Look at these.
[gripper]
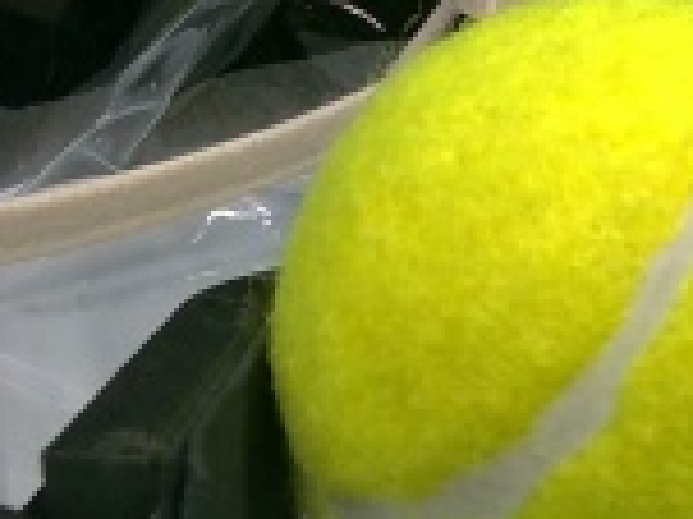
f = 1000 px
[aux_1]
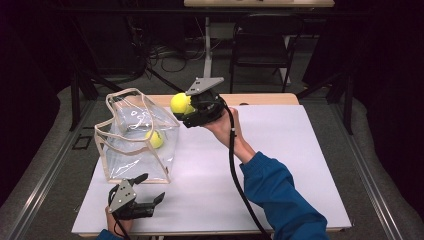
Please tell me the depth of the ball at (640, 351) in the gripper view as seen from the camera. The ball at (640, 351) in the gripper view sits 2.5 inches from the camera.
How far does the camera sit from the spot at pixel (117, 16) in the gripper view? The camera is separated from the spot at pixel (117, 16) in the gripper view by 13.3 inches.
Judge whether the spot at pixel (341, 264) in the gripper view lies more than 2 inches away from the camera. Yes.
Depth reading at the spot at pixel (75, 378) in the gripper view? Judging by eye, the spot at pixel (75, 378) in the gripper view is 16.0 inches from the camera.
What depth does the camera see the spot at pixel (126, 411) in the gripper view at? The camera sees the spot at pixel (126, 411) in the gripper view at a depth of 3.0 inches.
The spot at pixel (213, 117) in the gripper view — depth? The estimated depth of the spot at pixel (213, 117) in the gripper view from the camera is 16.5 inches.
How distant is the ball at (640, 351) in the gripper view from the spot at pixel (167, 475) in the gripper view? Measured in 3D, the distance from the spot at pixel (167, 475) in the gripper view to the ball at (640, 351) in the gripper view is 1.3 inches.
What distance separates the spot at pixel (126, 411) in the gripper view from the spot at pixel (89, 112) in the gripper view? The segment joining the spot at pixel (126, 411) in the gripper view and the spot at pixel (89, 112) in the gripper view has a length of 11.5 inches.
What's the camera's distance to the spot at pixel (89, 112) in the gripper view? From the lens, the spot at pixel (89, 112) in the gripper view is about 13.9 inches away.
